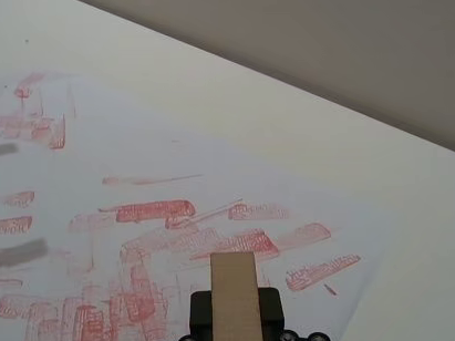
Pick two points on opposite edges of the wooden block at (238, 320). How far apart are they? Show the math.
Real size ≈ 1.6 cm
Opposite edges: (213, 322), (260, 320)
Apparent size = √((260 - 213)² + (322 - 320)²) = 47 px
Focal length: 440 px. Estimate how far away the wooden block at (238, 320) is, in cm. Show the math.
Distance from the camera = focal length × real size / apparent size = 440 × 1.6 / 47 = 15.0 cm
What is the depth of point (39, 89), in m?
0.312
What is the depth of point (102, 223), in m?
0.231
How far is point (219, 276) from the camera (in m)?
0.161
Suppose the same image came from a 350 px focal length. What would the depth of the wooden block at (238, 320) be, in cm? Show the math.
Distance from the camera = focal length × real size / apparent size = 350 × 1.6 / 47 = 11.9 cm
